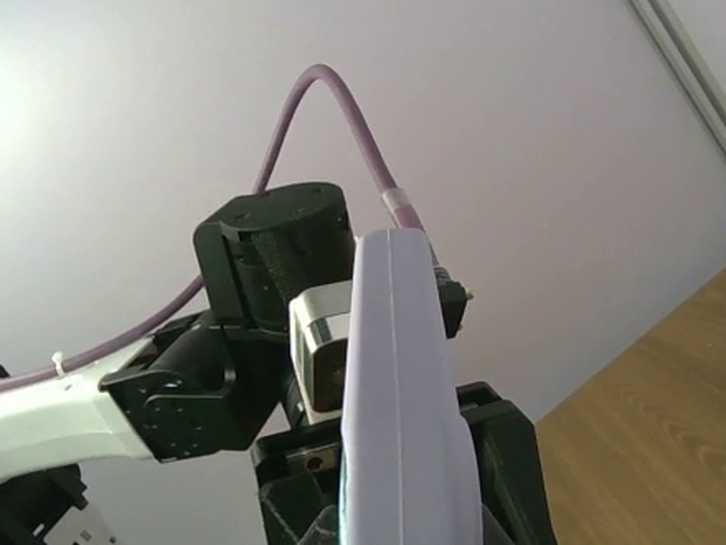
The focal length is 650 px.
Prompt: Depth of the spot at pixel (477, 494) from the viewer?
Response: 7.7cm

Prompt: More than 40cm between the camera and the spot at pixel (17, 104)?
Response: Yep

Prompt: Which of the spot at pixel (482, 393) and the spot at pixel (391, 514) is at the front, depth-wise?
Response: The spot at pixel (391, 514)

Prompt: Judging from the image, how far is the spot at pixel (330, 352) from the spot at pixel (637, 450)?
Response: 52.4cm

Prompt: closest to cam between the spot at pixel (27, 68) and the spot at pixel (637, 450)?
Response: The spot at pixel (637, 450)

